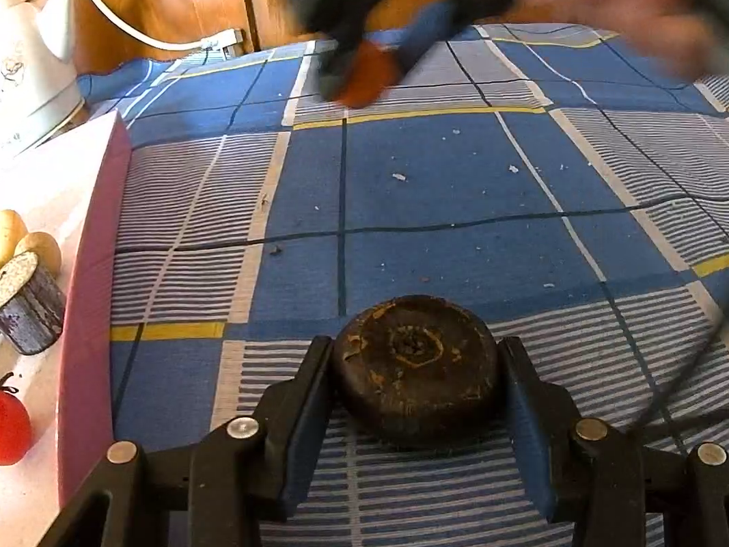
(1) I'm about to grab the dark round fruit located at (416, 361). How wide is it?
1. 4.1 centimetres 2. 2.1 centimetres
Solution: 1
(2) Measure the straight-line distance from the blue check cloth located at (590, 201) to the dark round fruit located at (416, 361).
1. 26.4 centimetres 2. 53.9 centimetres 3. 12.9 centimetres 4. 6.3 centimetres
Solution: 3
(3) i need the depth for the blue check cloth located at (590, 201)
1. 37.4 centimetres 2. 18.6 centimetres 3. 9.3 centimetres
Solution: 2
